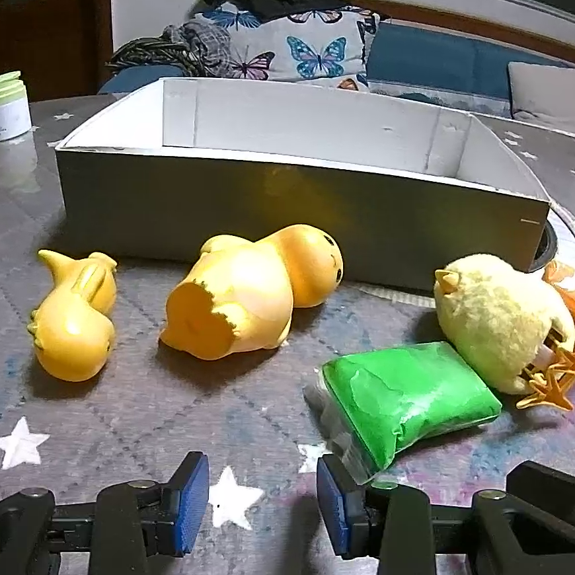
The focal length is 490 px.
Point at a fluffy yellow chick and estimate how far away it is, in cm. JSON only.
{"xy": [503, 318], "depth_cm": 19.0}
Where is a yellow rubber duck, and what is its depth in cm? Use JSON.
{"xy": [235, 303], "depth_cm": 19.8}
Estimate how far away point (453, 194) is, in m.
0.23
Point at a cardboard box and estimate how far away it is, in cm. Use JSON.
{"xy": [412, 186], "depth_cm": 23.1}
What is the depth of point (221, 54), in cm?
141.3
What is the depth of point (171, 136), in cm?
41.2
